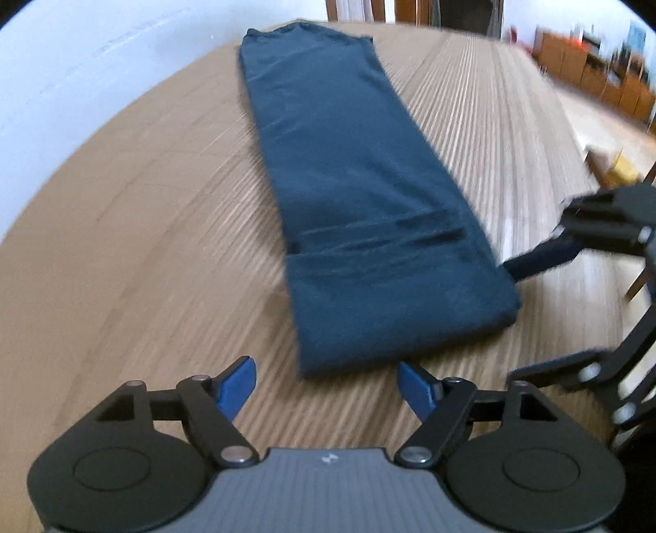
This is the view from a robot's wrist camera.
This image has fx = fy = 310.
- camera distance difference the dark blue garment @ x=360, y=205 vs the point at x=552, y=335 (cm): 6
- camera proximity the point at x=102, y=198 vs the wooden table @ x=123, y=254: wooden table @ x=123, y=254
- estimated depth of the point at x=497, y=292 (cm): 16
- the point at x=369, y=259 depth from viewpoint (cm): 18
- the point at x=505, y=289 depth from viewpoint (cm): 16
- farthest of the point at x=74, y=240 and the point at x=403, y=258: point at x=74, y=240
